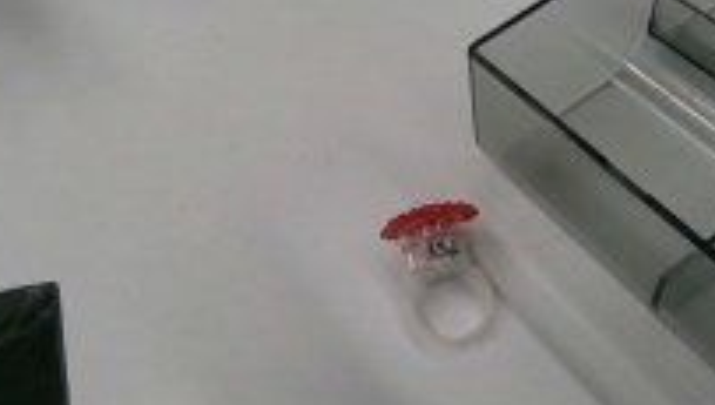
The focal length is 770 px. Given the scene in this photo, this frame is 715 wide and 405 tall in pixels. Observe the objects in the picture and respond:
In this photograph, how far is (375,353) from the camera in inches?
7.18

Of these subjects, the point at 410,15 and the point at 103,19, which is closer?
the point at 410,15

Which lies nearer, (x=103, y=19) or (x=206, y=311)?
(x=206, y=311)

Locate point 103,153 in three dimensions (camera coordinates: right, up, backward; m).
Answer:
(-0.077, 0.015, -0.233)

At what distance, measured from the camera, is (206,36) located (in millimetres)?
254

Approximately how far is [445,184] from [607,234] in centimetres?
5.1

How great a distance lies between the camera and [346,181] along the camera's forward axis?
8.35 inches

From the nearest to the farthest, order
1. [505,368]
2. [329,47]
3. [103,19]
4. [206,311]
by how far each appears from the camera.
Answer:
[505,368] < [206,311] < [329,47] < [103,19]

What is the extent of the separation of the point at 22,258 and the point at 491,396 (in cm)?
13.7

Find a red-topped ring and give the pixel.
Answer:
[438, 265]

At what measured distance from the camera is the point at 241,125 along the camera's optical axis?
23.0 centimetres

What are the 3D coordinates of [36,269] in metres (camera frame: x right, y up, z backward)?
(-0.090, -0.019, -0.214)

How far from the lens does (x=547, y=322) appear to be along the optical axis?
0.179m

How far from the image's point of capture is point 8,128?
24.7cm

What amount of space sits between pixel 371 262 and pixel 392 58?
7.1 cm

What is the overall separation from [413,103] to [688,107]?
0.243 ft

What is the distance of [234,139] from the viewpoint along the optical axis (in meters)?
0.228

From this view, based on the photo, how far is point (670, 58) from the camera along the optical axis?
0.693 feet
